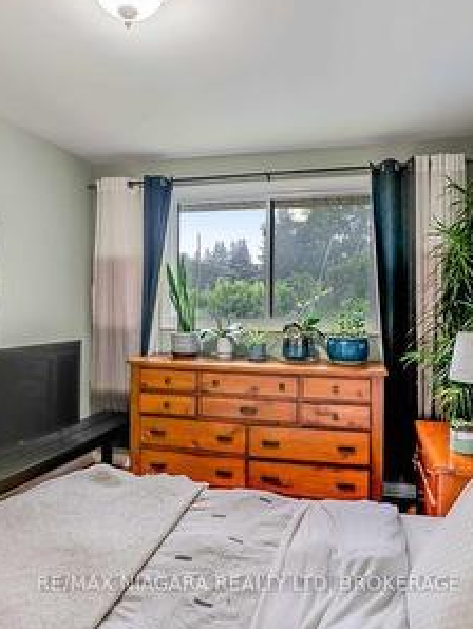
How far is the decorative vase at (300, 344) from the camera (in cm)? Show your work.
Edge pixels: (297, 322), (297, 361)
Real span ~ 26.9 cm
Apparent span = 361 - 322 = 39 px
Focal length ~ 460 px
Distance = focal length * real span / apparent span = 460 * 26.9 / 39 = 317.3 cm
